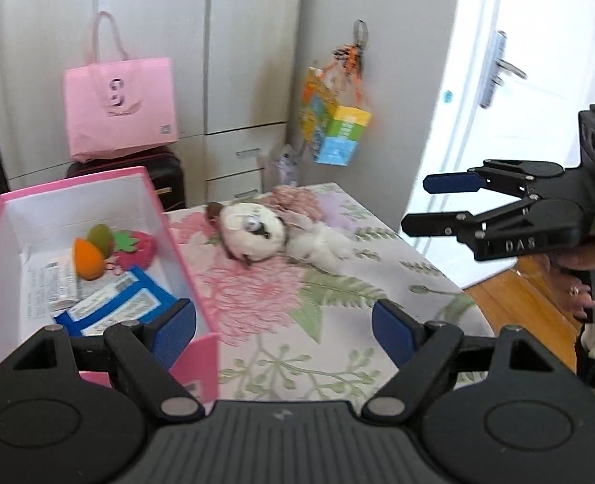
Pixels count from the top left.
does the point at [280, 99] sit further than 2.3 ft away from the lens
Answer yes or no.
yes

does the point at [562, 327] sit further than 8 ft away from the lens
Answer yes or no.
no

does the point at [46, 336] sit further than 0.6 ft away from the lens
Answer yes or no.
no

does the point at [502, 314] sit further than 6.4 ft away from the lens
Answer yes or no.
no

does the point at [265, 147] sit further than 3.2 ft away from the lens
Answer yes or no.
yes

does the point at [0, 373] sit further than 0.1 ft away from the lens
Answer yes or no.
yes

